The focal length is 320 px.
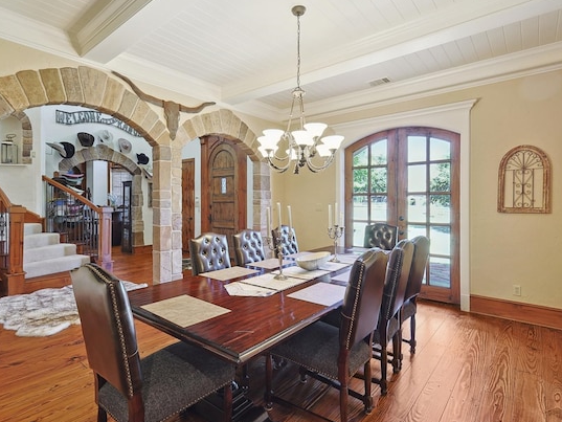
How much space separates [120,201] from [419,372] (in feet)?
29.3

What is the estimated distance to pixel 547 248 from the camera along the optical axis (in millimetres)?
3369

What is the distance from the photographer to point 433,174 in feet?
13.5

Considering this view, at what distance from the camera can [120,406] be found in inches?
51.3

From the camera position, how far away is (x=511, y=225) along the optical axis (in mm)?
3547

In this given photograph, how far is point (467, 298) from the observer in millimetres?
3801

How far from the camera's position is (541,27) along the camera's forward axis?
285 centimetres

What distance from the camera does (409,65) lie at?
352cm

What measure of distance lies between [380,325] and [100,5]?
9.73 ft

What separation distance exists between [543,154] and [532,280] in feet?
4.17

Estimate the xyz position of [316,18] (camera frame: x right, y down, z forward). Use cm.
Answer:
(27, -150, 252)

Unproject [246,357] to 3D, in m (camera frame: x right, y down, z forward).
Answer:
(-0.14, 0.56, 1.23)

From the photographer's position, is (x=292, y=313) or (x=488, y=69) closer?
(x=292, y=313)

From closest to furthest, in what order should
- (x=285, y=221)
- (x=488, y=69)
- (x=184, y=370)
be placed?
(x=184, y=370) < (x=488, y=69) < (x=285, y=221)

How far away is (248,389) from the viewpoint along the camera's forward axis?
2.11 metres

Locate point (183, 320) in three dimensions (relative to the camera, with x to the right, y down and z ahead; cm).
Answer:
(-46, 52, 151)

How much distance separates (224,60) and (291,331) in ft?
9.21

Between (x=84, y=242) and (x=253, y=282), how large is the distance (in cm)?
478

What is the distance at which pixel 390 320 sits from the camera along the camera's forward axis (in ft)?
7.53

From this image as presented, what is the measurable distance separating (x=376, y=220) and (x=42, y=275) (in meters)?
4.85

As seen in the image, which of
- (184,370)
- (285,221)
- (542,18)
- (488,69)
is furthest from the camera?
(285,221)

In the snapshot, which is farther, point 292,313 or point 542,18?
point 542,18

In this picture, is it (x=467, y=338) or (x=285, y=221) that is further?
(x=285, y=221)
